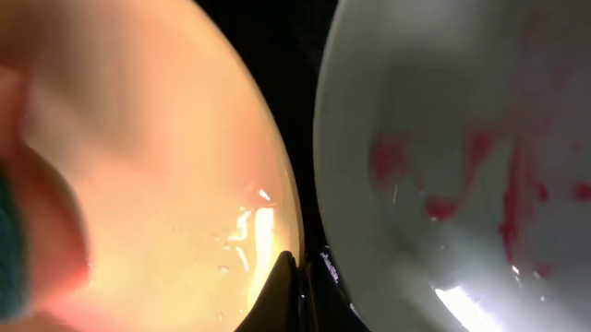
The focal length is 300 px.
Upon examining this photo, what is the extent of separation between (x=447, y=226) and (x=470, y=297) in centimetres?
2.3

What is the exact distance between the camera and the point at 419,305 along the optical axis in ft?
0.306

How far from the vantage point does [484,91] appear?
0.263ft

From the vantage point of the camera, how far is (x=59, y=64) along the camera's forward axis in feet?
0.394

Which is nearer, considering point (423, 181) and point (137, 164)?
point (423, 181)

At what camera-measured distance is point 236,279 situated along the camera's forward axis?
4.48 inches

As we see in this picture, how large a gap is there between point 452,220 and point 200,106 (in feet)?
0.294

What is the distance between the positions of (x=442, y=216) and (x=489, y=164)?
1.9 cm

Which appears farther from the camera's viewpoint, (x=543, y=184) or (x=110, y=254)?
(x=110, y=254)

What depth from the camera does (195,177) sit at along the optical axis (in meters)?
0.112

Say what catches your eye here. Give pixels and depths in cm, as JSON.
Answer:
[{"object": "mint-white plate", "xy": [462, 175], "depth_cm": 8.5}]

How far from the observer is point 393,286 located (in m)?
0.094

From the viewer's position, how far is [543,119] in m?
0.078

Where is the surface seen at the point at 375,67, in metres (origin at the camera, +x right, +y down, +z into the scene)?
(0.023, -0.027, 0.085)

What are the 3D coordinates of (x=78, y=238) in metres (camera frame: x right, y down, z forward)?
(-0.098, 0.034, 0.136)

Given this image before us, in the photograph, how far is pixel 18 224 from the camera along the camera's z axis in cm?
13.7

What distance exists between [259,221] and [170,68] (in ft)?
0.205

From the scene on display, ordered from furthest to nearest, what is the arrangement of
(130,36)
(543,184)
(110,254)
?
1. (110,254)
2. (130,36)
3. (543,184)
